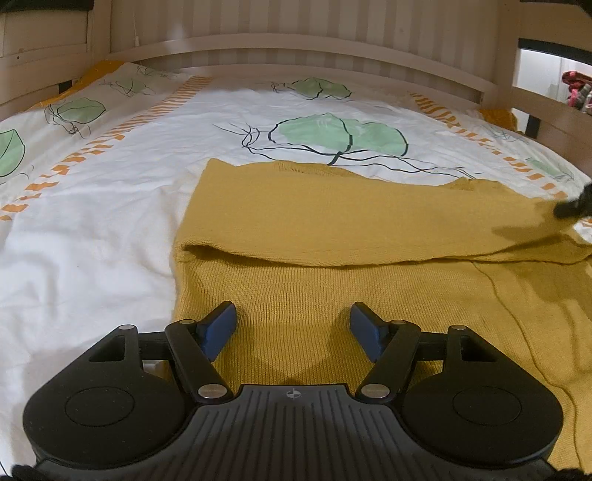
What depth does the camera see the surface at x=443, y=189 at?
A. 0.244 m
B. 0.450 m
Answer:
A. 0.244 m
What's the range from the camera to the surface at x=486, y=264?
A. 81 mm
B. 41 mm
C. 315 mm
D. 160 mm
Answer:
D. 160 mm
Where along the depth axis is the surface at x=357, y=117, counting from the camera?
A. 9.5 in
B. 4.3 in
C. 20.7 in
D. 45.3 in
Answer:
C. 20.7 in
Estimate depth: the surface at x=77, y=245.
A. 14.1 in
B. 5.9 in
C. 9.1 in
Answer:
B. 5.9 in
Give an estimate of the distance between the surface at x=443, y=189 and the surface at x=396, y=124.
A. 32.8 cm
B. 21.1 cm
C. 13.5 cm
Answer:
A. 32.8 cm
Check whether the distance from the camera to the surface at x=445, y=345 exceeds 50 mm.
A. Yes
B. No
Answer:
A. Yes
